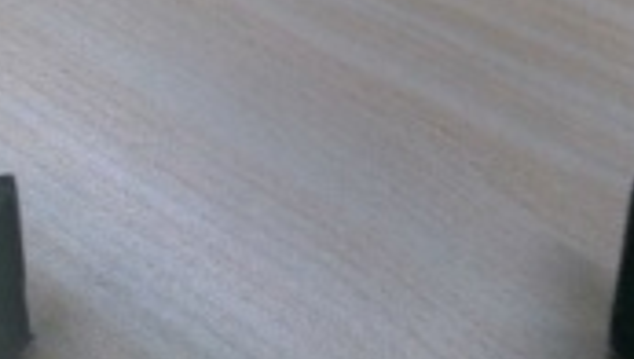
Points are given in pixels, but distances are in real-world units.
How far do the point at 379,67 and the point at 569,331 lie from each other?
4.8 cm

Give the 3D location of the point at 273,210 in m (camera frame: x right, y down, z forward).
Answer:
(-0.006, 0.004, 0.113)

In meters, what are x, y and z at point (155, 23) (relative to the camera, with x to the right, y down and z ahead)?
(-0.026, -0.025, 0.127)

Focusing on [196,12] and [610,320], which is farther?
[196,12]

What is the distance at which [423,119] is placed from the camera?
0.399ft

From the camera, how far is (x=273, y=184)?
115 millimetres

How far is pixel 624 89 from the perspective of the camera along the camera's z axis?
12.7 cm

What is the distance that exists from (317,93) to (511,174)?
1.22 inches

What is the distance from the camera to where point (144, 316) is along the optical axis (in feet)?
0.343

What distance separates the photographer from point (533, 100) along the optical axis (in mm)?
124

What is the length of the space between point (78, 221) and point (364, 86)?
0.048 m

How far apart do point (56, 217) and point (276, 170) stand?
0.105ft

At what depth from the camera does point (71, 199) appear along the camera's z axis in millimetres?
112

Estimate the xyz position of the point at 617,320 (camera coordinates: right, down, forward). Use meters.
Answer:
(0.038, 0.018, 0.105)

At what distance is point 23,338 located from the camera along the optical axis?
0.327 feet

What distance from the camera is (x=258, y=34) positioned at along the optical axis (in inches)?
5.00

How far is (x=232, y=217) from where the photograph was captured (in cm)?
11.2
